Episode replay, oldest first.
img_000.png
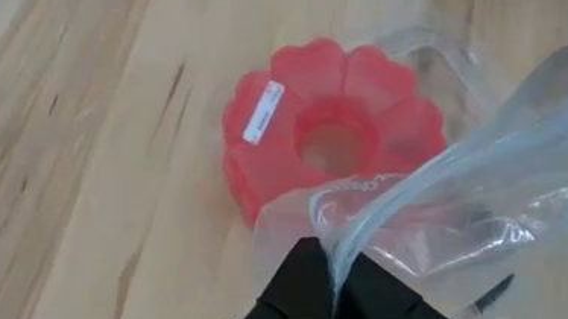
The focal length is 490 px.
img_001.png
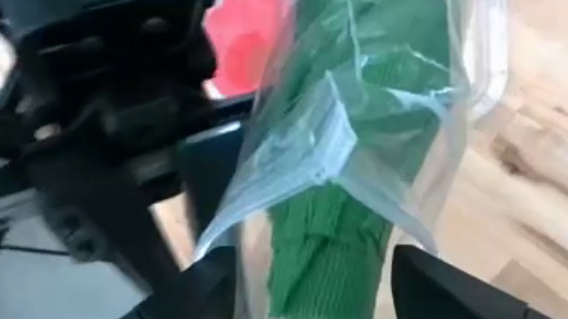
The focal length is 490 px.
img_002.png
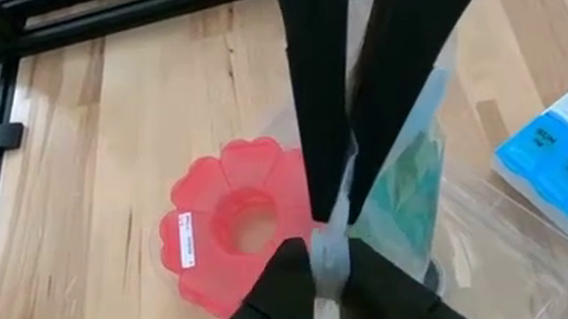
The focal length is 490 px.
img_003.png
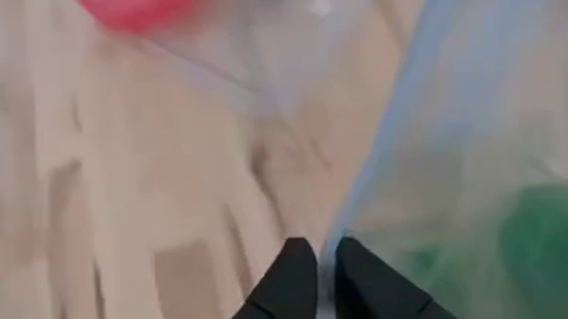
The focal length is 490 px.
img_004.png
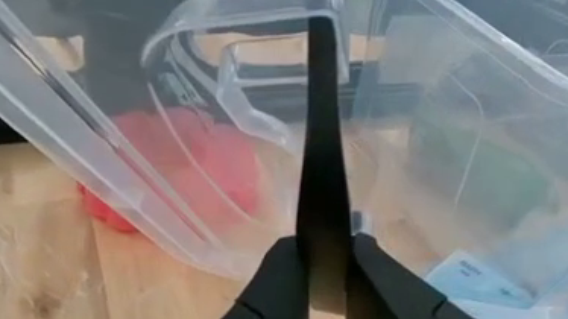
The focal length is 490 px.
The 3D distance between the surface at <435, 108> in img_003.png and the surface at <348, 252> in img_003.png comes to 0.27 meters.
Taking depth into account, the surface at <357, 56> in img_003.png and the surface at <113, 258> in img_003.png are 0.24 meters apart.
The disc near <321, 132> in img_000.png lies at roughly 0.29 meters from the camera.
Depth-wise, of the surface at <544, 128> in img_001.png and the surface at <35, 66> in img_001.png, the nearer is the surface at <35, 66> in img_001.png.
